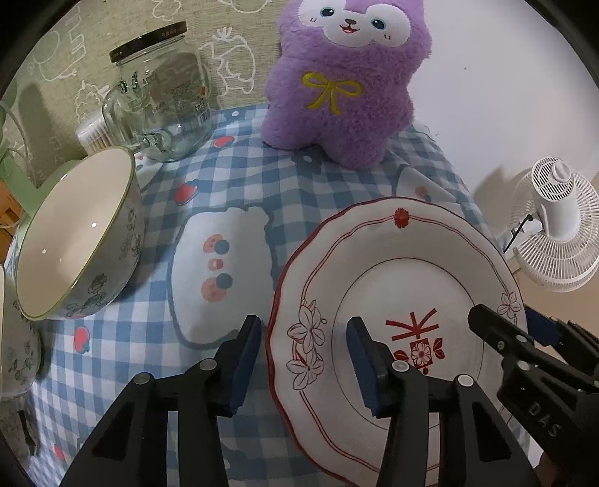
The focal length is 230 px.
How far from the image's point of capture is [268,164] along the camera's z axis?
0.186 m

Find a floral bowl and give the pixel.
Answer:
(75, 240)

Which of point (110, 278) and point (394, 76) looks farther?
point (394, 76)

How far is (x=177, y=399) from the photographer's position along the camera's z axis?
0.062 meters

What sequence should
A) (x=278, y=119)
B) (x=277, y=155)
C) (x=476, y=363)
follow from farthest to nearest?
(x=277, y=155) > (x=278, y=119) > (x=476, y=363)

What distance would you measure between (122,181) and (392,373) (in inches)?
6.61

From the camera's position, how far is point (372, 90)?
0.130m

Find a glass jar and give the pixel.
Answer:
[165,97]

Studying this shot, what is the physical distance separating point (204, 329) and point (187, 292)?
28 millimetres

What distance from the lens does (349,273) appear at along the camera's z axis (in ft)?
0.426

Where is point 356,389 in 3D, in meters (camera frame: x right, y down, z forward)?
(0.030, 0.069, 0.109)

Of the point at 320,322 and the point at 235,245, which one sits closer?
the point at 320,322

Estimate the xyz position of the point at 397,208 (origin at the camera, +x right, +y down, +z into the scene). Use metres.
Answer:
(0.060, -0.034, 0.134)

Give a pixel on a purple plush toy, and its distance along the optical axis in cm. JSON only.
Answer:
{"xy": [344, 86], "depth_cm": 13.1}

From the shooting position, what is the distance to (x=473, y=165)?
0.344 m

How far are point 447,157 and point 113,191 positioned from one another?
0.477m

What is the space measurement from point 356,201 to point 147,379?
0.570ft

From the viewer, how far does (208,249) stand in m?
0.148

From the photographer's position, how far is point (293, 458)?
94 millimetres

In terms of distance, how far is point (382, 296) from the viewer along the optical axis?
13.4cm
